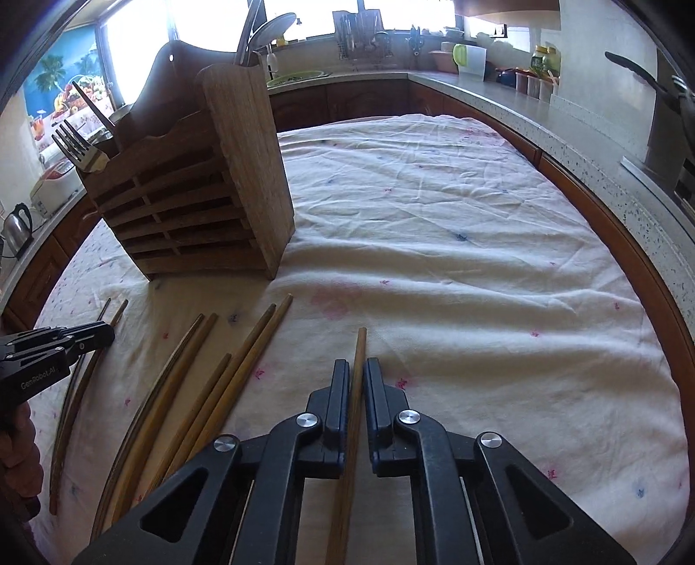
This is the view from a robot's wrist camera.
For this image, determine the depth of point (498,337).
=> 12.7 centimetres or so.
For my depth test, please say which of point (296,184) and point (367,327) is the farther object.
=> I'd go with point (296,184).
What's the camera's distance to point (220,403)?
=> I'd say 11.8 centimetres.
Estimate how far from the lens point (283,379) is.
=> 12.9 centimetres or so.
